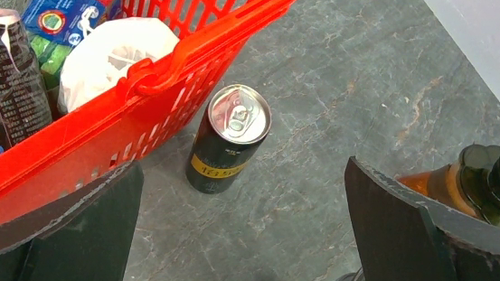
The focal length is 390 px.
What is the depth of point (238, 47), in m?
0.31
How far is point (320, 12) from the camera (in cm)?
62.4
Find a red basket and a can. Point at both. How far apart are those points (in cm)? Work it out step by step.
Red basket: at (113, 117), depth ≈ 20.6 cm
Can: at (235, 124), depth ≈ 31.8 cm
Difference in the image plane ≈ 6.1 cm
Depth difference = 31.8 − 20.6 = 11.2 cm
Total distance = √(difference in the image plane² + depth difference²) = √(6.1² + 11.2²) = 12.8 cm
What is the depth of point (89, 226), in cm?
9.7
